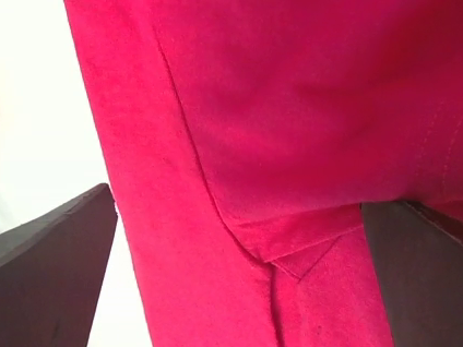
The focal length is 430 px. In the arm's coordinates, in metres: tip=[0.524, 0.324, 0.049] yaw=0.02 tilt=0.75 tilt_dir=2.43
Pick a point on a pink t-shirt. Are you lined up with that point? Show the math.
Pink t-shirt: at (310, 44)
Spot straight below the gripper: (281, 155)
Offset right in the picture ≈ 0.025 m
Offset up in the picture ≈ 0.053 m
Picture right, in the arm's axes = (cos(yaw), sin(yaw)) = (cos(0.02), sin(0.02)) = (1.000, 0.020)
Picture up, in the arm's axes = (-sin(yaw), cos(yaw)) = (-0.020, 1.000)
Move = offset right × picture right + offset up × picture up = 0.025 × (1.000, 0.020) + 0.053 × (-0.020, 1.000) = (0.024, 0.053) m
New position = tip + move = (0.524, 0.324) + (0.024, 0.053) = (0.548, 0.377) m
Distance to move = √(0.024² + 0.053²) = 0.058 m
Lined up (within 0.02 m)? 0.058 ≥ 0.02, so no
